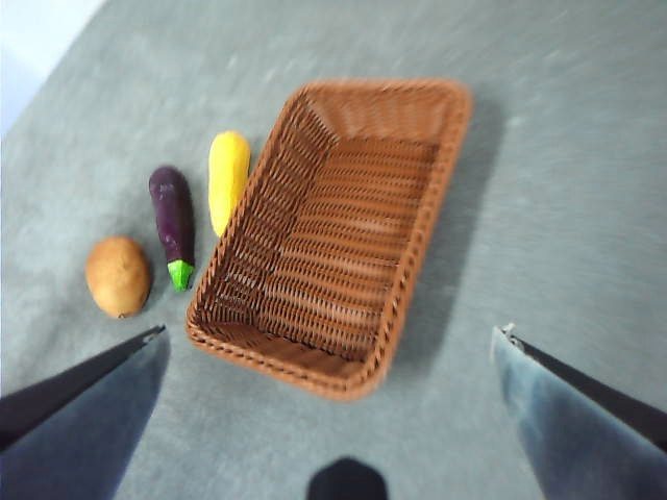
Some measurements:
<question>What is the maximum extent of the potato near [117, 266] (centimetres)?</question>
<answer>About 8.6 cm.</answer>
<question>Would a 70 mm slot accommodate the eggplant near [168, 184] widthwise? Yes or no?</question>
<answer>Yes.</answer>
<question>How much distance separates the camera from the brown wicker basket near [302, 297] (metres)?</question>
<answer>About 0.443 m.</answer>
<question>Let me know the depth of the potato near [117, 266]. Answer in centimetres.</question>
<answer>I'd say 48.6 cm.</answer>
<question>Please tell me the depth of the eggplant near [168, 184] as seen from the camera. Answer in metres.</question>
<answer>That's 0.541 m.</answer>
